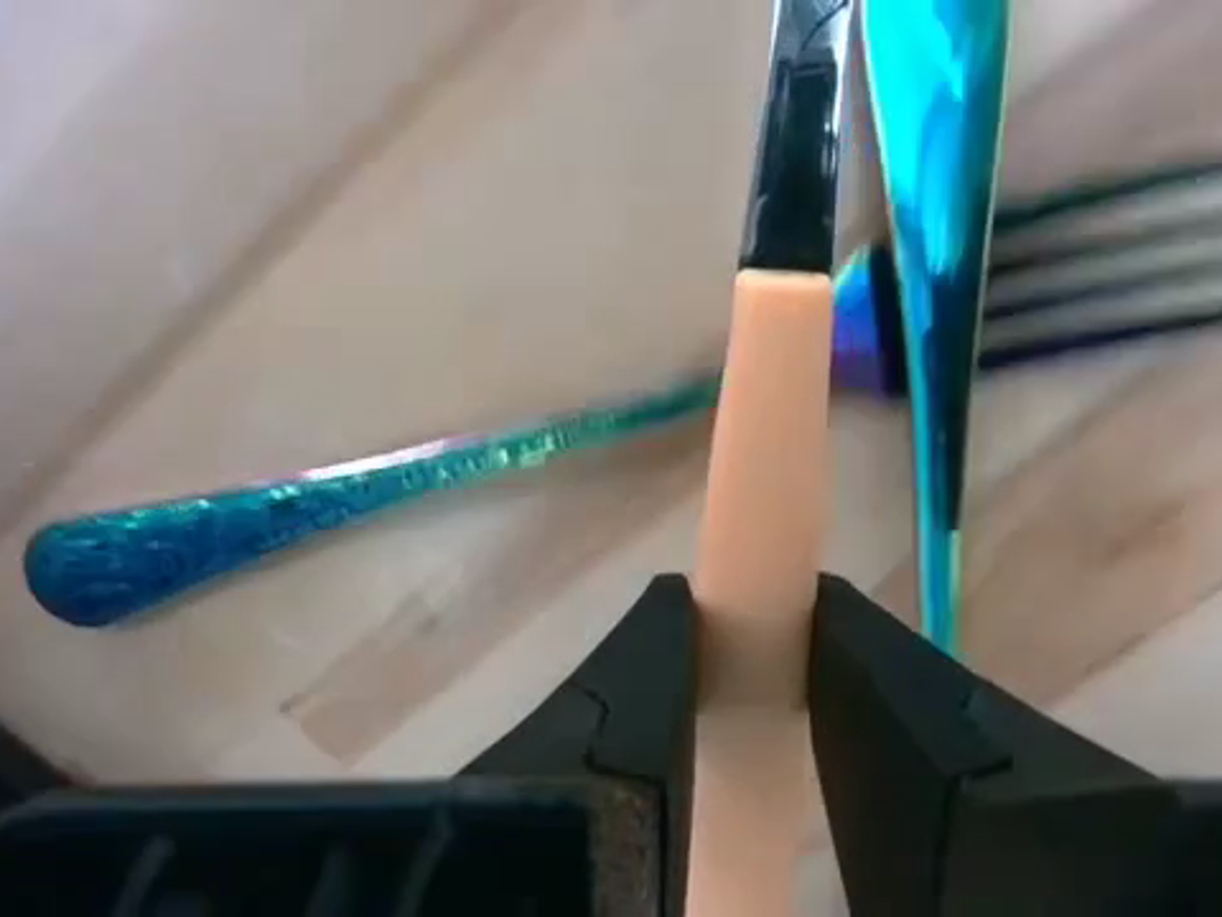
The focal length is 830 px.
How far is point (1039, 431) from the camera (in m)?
0.128
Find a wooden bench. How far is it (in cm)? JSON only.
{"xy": [235, 230], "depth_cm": 12.5}
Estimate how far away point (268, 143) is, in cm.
12.0
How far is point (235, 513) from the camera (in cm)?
13.9
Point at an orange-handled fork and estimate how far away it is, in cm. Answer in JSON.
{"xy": [762, 533], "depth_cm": 9.3}
